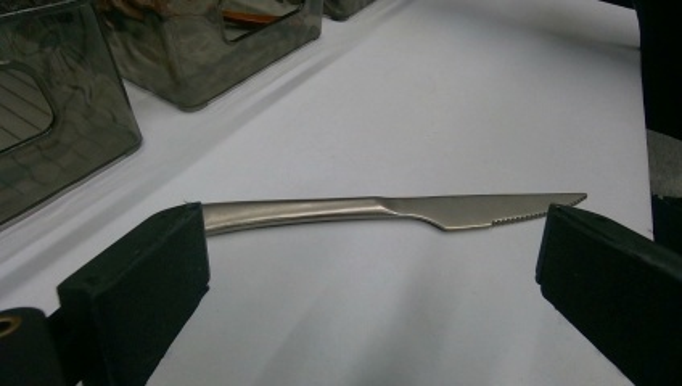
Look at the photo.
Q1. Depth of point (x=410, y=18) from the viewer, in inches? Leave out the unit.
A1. 13.9

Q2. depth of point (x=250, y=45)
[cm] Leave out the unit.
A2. 23.0

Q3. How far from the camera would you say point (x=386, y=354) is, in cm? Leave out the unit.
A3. 13.1

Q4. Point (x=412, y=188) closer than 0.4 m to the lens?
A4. yes

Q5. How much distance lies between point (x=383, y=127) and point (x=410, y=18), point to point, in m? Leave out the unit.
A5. 0.190

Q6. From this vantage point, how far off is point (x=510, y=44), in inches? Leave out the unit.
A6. 13.3

